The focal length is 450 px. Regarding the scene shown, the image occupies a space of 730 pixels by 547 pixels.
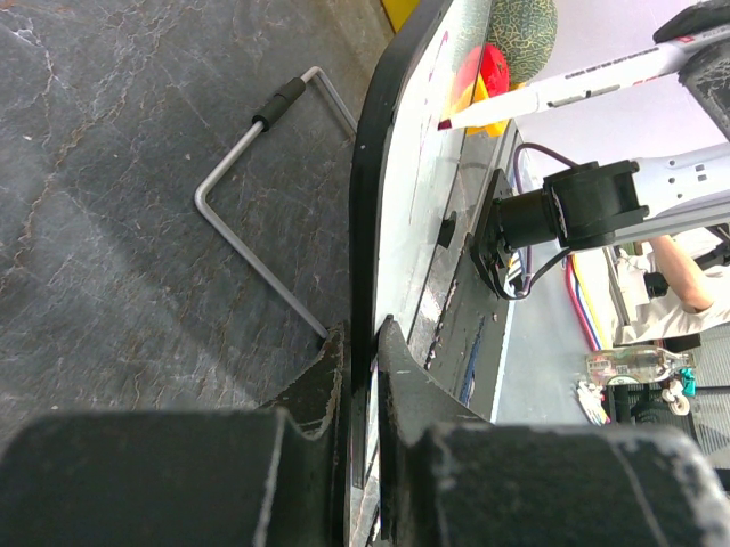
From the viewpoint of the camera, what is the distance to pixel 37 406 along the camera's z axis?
140mm

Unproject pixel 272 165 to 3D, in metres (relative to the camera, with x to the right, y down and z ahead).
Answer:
(-0.056, -0.061, 0.251)

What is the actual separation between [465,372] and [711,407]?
14.322 feet

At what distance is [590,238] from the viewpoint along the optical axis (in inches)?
18.58

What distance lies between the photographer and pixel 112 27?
187 millimetres

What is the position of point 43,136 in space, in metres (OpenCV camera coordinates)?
(-0.116, -0.049, 0.157)

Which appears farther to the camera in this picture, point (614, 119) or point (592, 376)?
point (592, 376)

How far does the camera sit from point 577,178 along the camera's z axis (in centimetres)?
44.9

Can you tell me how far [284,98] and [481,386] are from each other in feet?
1.006

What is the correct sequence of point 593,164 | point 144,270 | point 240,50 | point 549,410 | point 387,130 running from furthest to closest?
point 549,410 → point 593,164 → point 240,50 → point 144,270 → point 387,130

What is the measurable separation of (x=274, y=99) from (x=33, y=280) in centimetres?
16.0

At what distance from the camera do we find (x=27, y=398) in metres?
0.139

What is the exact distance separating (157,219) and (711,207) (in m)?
0.712

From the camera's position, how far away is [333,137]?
30.7 cm

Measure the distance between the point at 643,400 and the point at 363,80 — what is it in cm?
456.3

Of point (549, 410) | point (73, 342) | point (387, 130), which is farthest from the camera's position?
point (549, 410)

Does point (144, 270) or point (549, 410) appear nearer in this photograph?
point (144, 270)

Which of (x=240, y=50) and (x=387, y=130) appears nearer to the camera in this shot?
(x=387, y=130)

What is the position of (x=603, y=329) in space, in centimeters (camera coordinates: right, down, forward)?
(52.6, 12.6, 100.9)

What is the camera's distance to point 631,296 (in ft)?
4.719

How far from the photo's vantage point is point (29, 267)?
5.74 inches

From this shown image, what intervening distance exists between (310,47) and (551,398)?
0.541 meters

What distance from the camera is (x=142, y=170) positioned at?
18.5cm
